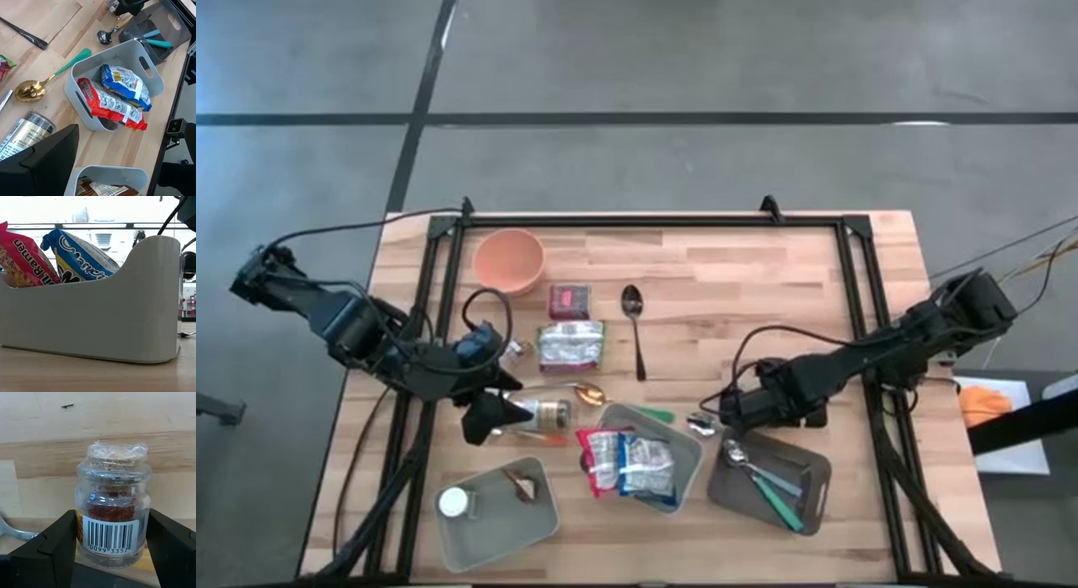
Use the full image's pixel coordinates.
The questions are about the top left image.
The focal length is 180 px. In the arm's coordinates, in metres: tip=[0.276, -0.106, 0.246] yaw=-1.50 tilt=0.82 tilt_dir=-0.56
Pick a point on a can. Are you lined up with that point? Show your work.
Can: pixel (23, 137)
Where the gripper would land if it went straight down: (47, 144)
Gap right in the image ≈ -0.046 m
Gap up in the image ≈ 0.008 m
Image right, in the arm's axes = (cos(yaw), sin(yaw)) = (cos(-1.50), sin(-1.50)) = (0.071, -0.997)
Image up, in the arm's axes = (-sin(yaw), cos(yaw)) = (0.997, 0.071)
Move = gap right × image right + gap up × image up = -0.046 × (0.071, -0.997) + 0.008 × (0.997, 0.071) = (0.005, 0.046) m
Goal = tip + move = (0.276, -0.106) + (0.005, 0.046) = (0.281, -0.060) m
Distance to move = √(0.005² + 0.046²) = 0.046 m
Lined up (within 0.02 m)? 0.046 ≥ 0.02, so no
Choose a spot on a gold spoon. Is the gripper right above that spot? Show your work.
Gold spoon: pixel (30, 90)
Where the gripper would land if it went straight down: (47, 144)
Gap right in the image ≈ -0.041 m
Gap up in the image ≈ 0.091 m
Image right, in the arm's axes = (cos(yaw), sin(yaw)) = (cos(-1.50), sin(-1.50)) = (0.071, -0.997)
Image up, in the arm's axes = (-sin(yaw), cos(yaw)) = (0.997, 0.071)
Move = gap right × image right + gap up × image up = -0.041 × (0.071, -0.997) + 0.091 × (0.997, 0.071) = (0.088, 0.047) m
Goal = tip + move = (0.276, -0.106) + (0.088, 0.047) = (0.364, -0.059) m
Distance to move = √(0.088² + 0.047²) = 0.100 m
Lined up (within 0.02 m)? 0.100 ≥ 0.02, so no
